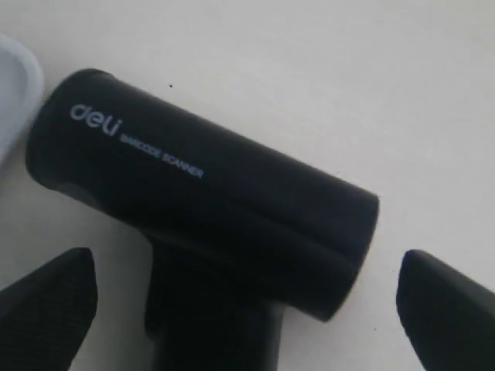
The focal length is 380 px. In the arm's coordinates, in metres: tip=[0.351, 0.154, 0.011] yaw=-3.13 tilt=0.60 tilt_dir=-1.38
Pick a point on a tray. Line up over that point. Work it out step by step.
Tray: at (11, 84)
Going straight down, the gripper lands at: (244, 271)
Gap right in the image ≈ -0.135 m
Gap up in the image ≈ 0.096 m
Image right, in the arm's axes = (cos(yaw), sin(yaw)) = (cos(-3.13), sin(-3.13)) = (-1.000, -0.012)
Image up, in the arm's axes = (-sin(yaw), cos(yaw)) = (0.012, -1.000)
Move = gap right * image right + gap up * image up = -0.135 * (-1.000, -0.012) + 0.096 * (0.012, -1.000) = (0.136, -0.094) m
Goal = tip + move = (0.351, 0.154) + (0.136, -0.094) = (0.487, 0.060) m
Distance to move = sqrt(0.136^2 + (-0.094)^2) = 0.165 m
Lined up before the move (within 0.02 m)? 0.165 >= 0.02, so no
